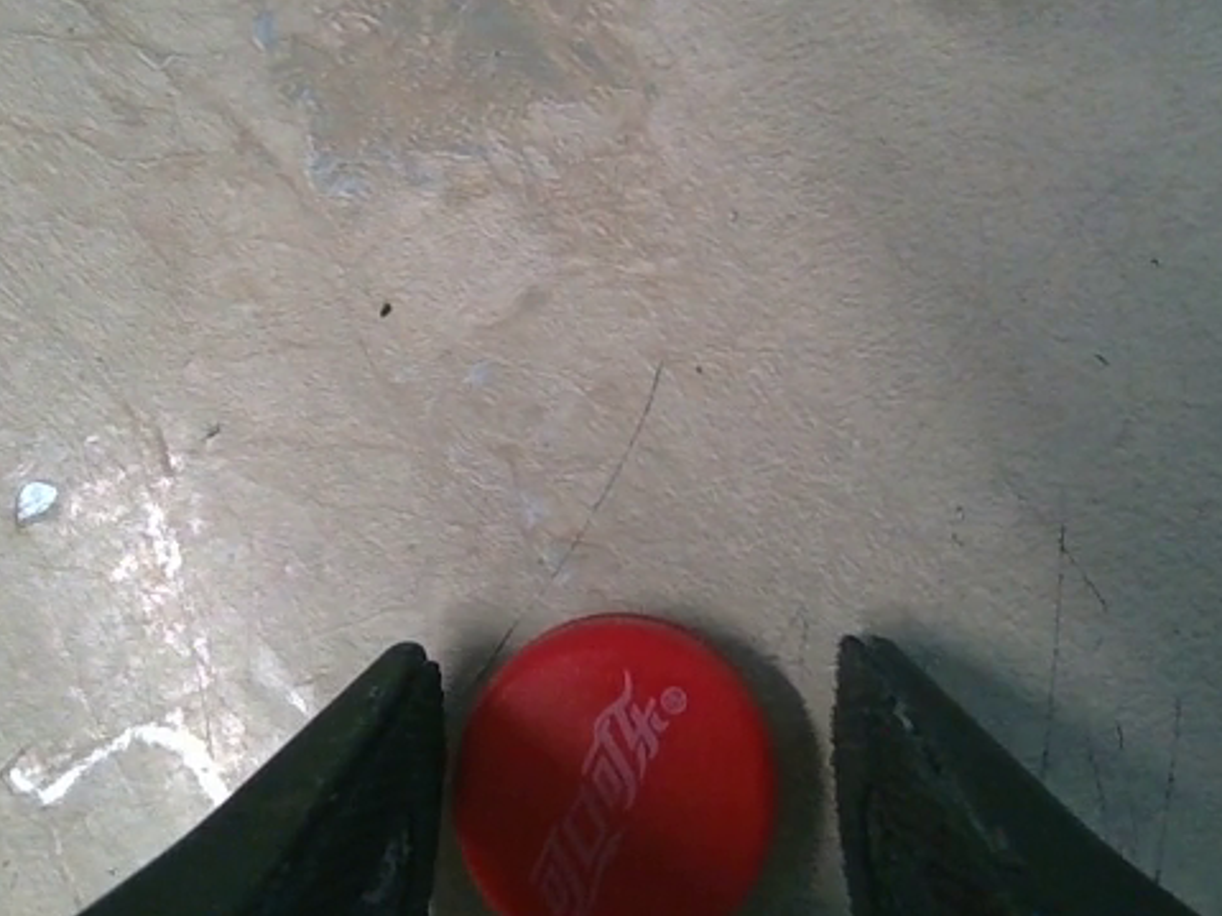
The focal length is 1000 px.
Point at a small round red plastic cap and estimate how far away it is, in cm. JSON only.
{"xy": [616, 779], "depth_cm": 8.9}
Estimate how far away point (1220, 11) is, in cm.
11.6
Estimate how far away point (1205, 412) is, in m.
0.104
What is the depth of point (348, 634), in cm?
10.2
